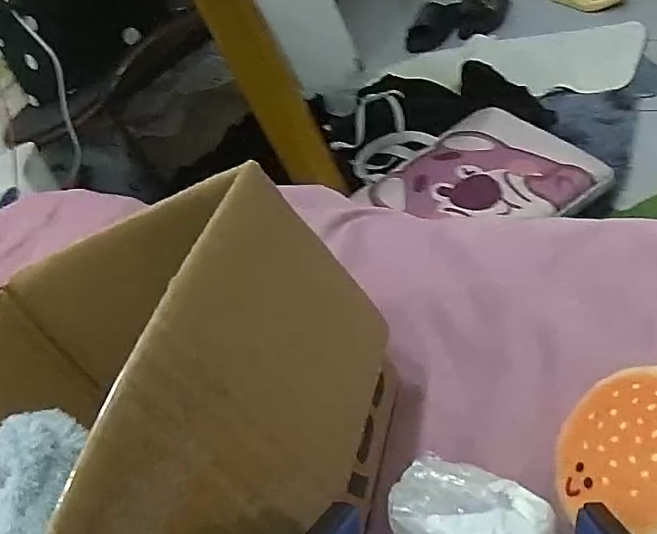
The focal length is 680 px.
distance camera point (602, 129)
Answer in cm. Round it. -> ~105 centimetres
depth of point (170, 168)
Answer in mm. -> ~1394 millimetres
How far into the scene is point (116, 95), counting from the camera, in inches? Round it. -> ~45 inches
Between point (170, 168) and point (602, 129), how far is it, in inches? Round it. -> ~34 inches
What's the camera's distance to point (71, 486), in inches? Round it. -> ~4 inches
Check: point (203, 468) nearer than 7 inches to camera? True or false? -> true
